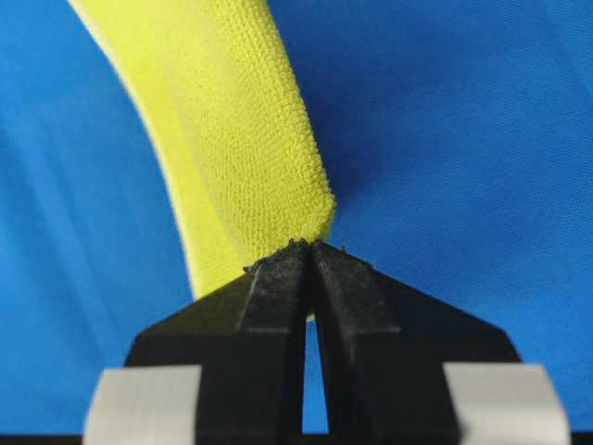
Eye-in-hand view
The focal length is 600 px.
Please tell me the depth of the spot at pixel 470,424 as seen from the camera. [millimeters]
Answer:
Approx. 76 millimeters.
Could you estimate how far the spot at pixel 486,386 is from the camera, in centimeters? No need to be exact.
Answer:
Approx. 8 centimeters.
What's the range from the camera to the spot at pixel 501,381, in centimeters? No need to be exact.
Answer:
Approx. 8 centimeters.
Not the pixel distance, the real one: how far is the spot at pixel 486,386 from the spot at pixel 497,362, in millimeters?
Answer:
Approx. 4 millimeters.
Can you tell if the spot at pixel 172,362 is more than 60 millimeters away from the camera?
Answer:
Yes.
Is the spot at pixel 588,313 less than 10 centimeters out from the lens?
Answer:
No.
